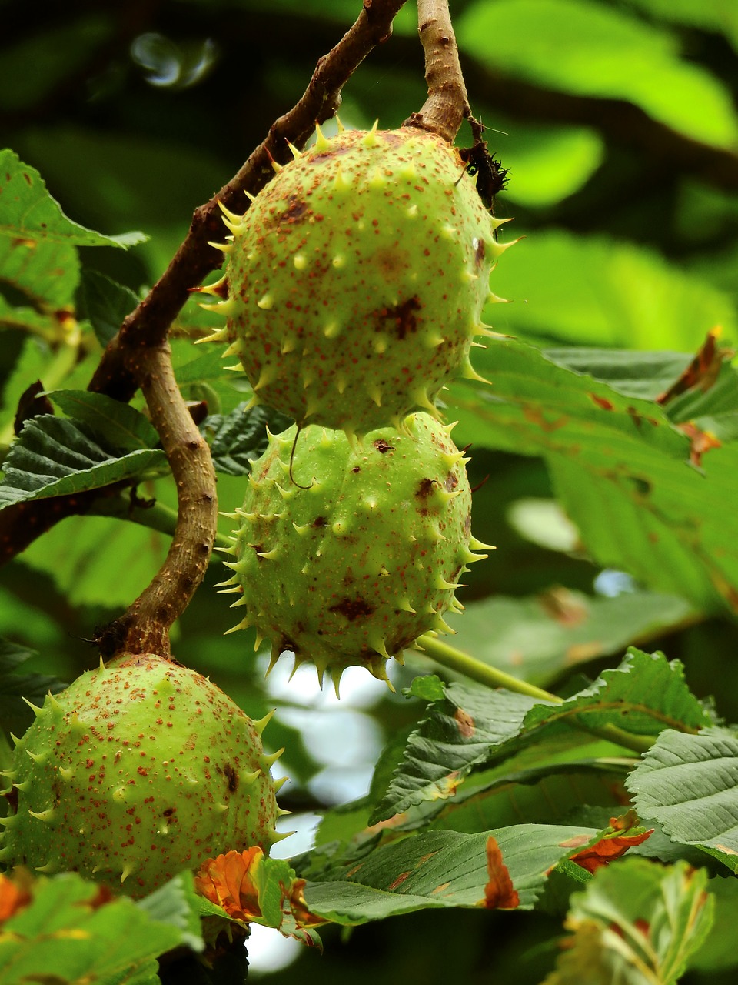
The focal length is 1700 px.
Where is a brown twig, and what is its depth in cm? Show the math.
Position in the image: (190, 514)
Edges: (161, 653), (166, 343)
Span in pixels = √((166 - 161)² + (653 - 343)²) = 310 px
Actual span ≈ 5.5 cm
Distance = focal length · actual span / span in pixels = 1700 · 5.5 / 310 = 30.2 cm
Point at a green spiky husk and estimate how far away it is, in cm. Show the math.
Position in the image: (358, 278)
Edges: (296, 421), (426, 134)
Span in pixels = √((426 - 296)² + (421 - 134)²) = 315 px
Actual span ≈ 5.0 cm
Distance = focal length · actual span / span in pixels = 1700 · 5.0 / 315 = 27.0 cm
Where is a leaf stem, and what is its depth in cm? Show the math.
Position in the image: (523, 689)
Edges: (417, 641), (649, 748)
Span in pixels = √((649 - 417)² + (748 - 641)²) = 255 px
Actual span ≈ 5.4 cm
Distance = focal length · actual span / span in pixels = 1700 · 5.4 / 255 = 36.0 cm
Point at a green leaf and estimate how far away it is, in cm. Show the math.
Position in the image: (530, 723)
Edges: (370, 818), (683, 682)
Span in pixels = √((683 - 370)² + (818 - 682)²) = 341 px
Actual span ≈ 6.6 cm
Distance = focal length · actual span / span in pixels = 1700 · 6.6 / 341 = 32.9 cm
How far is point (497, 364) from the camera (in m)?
0.403
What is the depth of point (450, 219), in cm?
27.1
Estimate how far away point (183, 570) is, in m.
0.297
